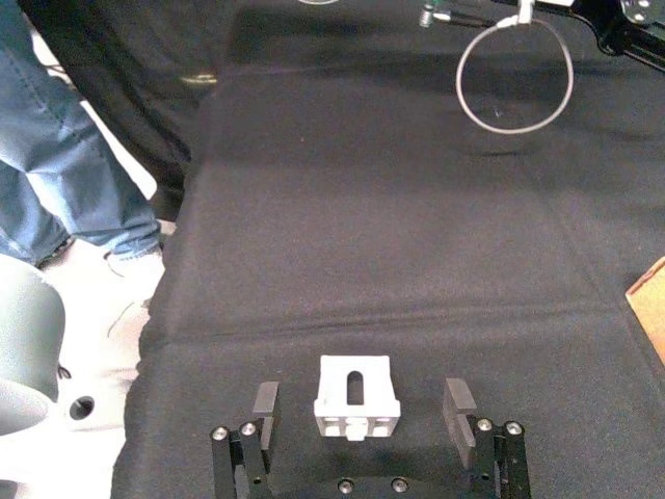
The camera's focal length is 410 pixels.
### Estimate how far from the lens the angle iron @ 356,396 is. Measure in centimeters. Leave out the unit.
20.4

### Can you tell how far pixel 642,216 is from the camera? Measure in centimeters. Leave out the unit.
27.6

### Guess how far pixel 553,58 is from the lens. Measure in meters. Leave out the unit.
0.385

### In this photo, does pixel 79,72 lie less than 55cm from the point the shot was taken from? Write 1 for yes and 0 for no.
0

